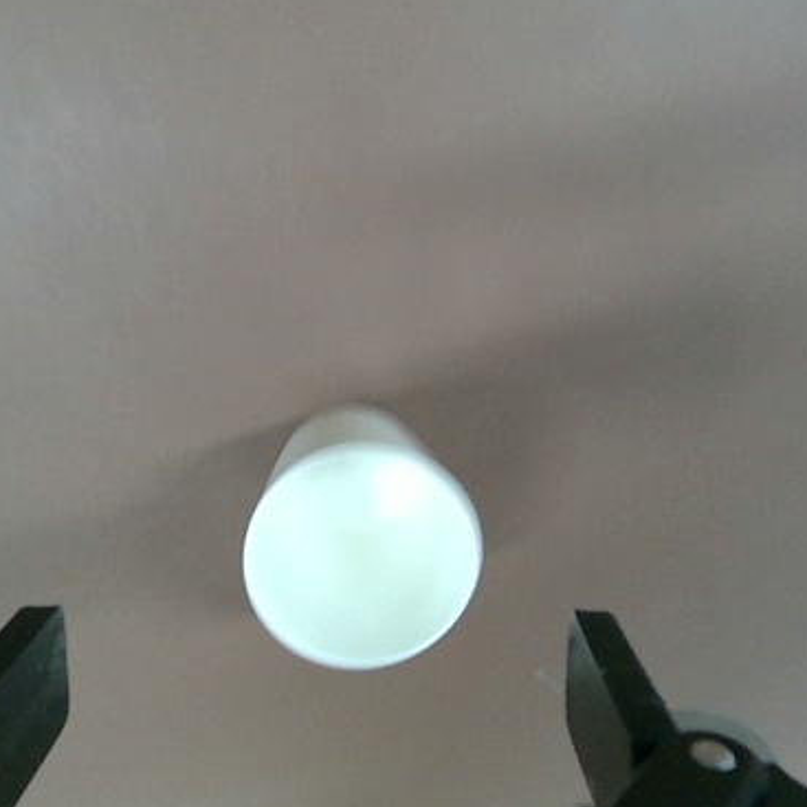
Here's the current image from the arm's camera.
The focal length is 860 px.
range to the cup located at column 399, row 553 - 27 cm
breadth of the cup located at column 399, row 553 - 8 cm
